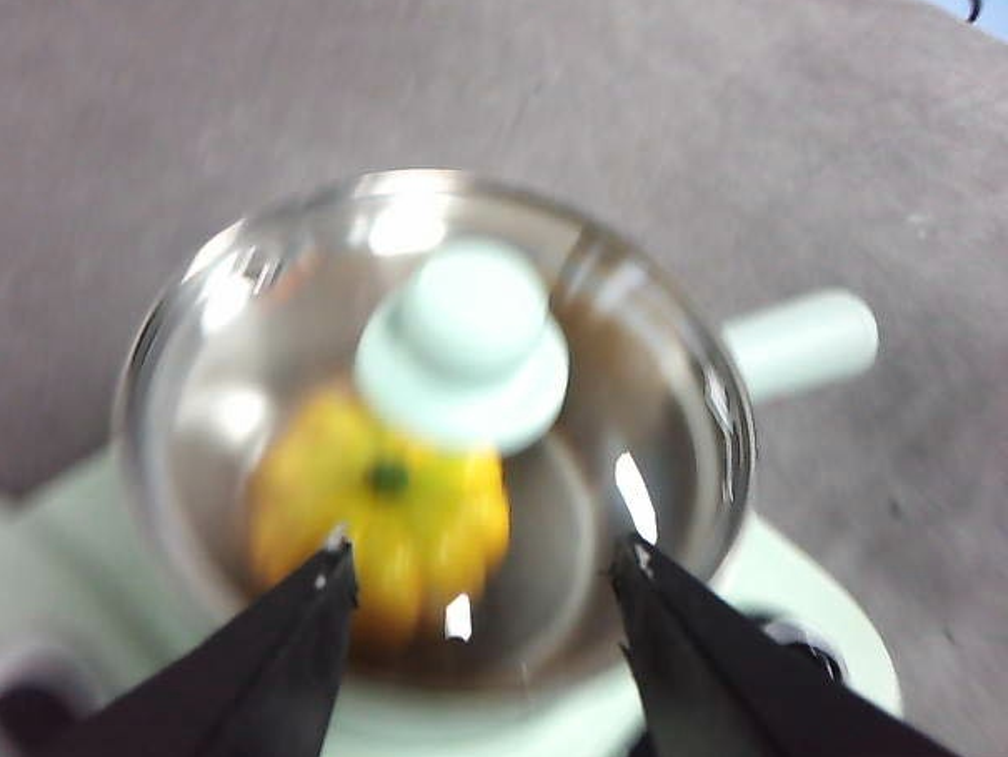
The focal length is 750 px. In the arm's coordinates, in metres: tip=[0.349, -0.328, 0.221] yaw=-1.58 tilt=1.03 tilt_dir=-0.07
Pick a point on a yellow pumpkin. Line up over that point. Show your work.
Yellow pumpkin: at (420, 511)
Where the gripper would land: (459, 710)
Gap right in the image ≈ -0.012 m
Gap up in the image ≈ 0.051 m
Image right, in the arm's axes = (cos(yaw), sin(yaw)) = (cos(-1.58), sin(-1.58)) = (-0.009, -1.000)
Image up, in the arm's axes = (-sin(yaw), cos(yaw)) = (1.000, -0.009)
Move = gap right × image right + gap up × image up = -0.012 × (-0.009, -1.000) + 0.051 × (1.000, -0.009) = (0.051, 0.012) m
New position = tip + move = (0.349, -0.328) + (0.051, 0.012) = (0.400, -0.316) m
Length of the move = √(0.051² + 0.012²) = 0.052 m
Lined up already (within 0.02 m)? 0.052 ≥ 0.02, so no
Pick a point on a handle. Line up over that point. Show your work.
Handle: at (795, 345)
Where the gripper would land: (459, 710)
Gap right in the image ≈ 0.110 m
Gap up in the image ≈ 0.114 m
Image right, in the arm's axes = (cos(yaw), sin(yaw)) = (cos(-1.58), sin(-1.58)) = (-0.009, -1.000)
Image up, in the arm's axes = (-sin(yaw), cos(yaw)) = (1.000, -0.009)
Move = gap right × image right + gap up × image up = 0.110 × (-0.009, -1.000) + 0.114 × (1.000, -0.009) = (0.113, -0.111) m
New position = tip + move = (0.349, -0.328) + (0.113, -0.111) = (0.462, -0.439) m
Length of the move = √(0.113² + (-0.111)²) = 0.158 m
Lined up already (within 0.02 m)? 0.158 ≥ 0.02, so no
